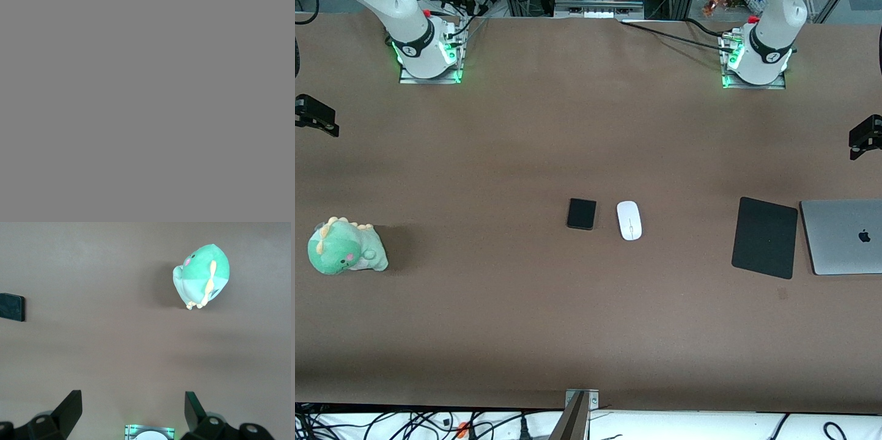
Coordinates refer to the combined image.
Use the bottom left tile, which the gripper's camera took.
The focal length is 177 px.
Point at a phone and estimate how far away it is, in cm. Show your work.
Pixel: (12, 307)
Endpoints: (12, 294), (12, 320)
Size in pixels = 320 - 294 = 26 px
Actual size ≈ 8.4 cm
Depth = focal length × actual size / size in pixels = 177 × 8.4 / 26 = 57.2 cm
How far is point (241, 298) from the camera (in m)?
0.547
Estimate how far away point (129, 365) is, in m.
0.618
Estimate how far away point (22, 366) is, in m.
0.637
